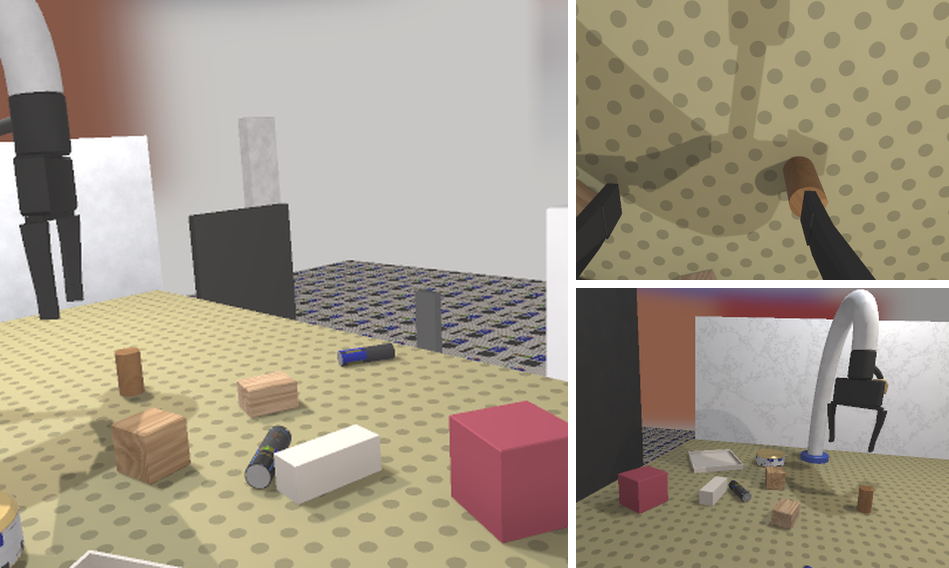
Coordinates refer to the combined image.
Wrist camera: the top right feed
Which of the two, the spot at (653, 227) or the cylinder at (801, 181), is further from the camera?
The spot at (653, 227)
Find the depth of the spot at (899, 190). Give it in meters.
0.28 m
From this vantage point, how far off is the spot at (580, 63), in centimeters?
22 cm
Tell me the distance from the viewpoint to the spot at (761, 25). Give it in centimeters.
22 cm
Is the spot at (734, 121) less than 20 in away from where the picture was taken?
Yes
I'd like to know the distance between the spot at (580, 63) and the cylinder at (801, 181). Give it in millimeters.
188 mm
